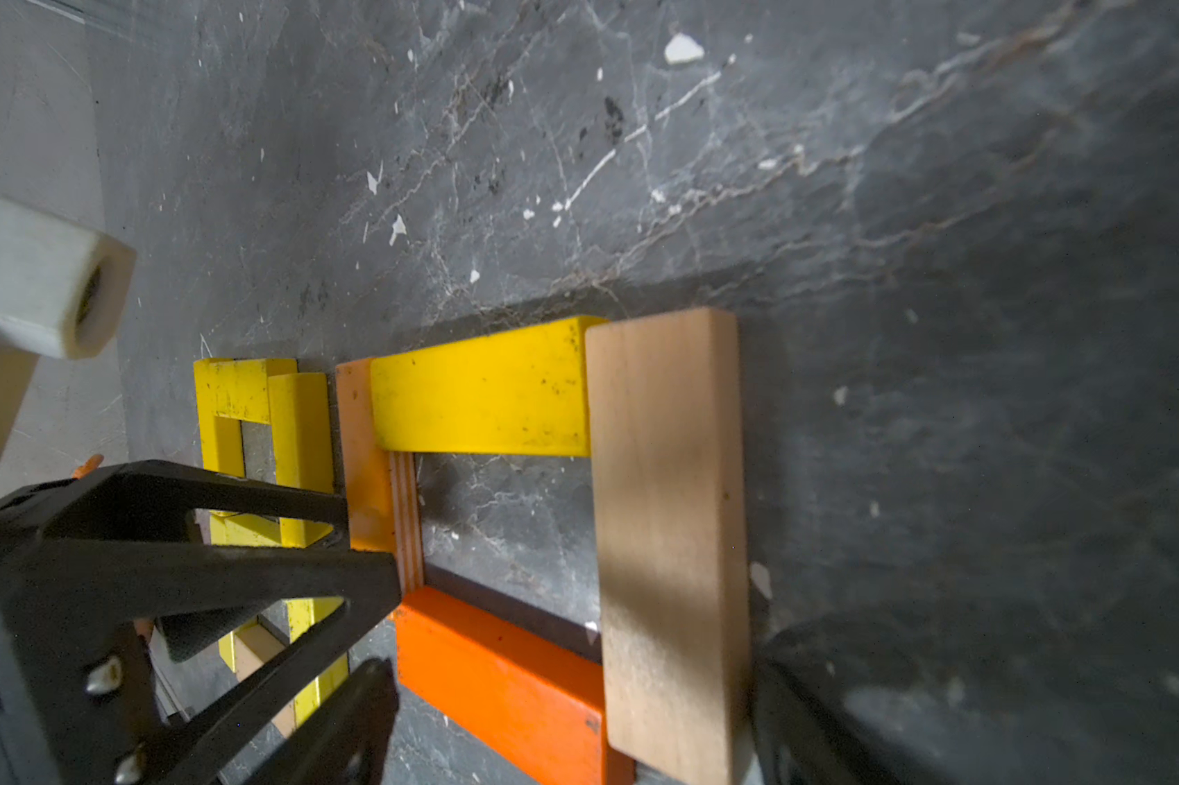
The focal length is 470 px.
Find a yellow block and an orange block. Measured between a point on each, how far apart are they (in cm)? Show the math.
Yellow block: pixel (493, 394), depth ~ 12.2 cm
Orange block: pixel (512, 686), depth ~ 12.8 cm
Gap in the image plane ~ 7.5 cm
Depth gap = 12.8 - 12.2 = 0.6 cm
Distance = sqrt(gap in the image plane**2 + depth gap**2) = sqrt(7.5**2 + 0.6**2) = 7.5 cm
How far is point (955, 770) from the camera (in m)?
0.079
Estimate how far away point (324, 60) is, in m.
0.192
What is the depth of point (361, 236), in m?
0.184
